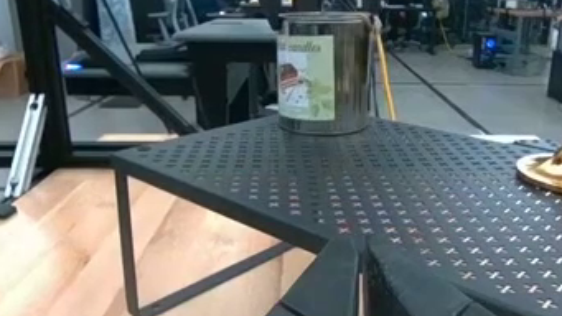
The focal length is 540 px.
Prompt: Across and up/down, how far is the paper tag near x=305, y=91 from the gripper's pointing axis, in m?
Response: Left: 0.015 m, down: 0.032 m.

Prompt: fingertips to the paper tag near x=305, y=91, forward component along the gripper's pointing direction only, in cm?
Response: Approx. 29.8 cm.

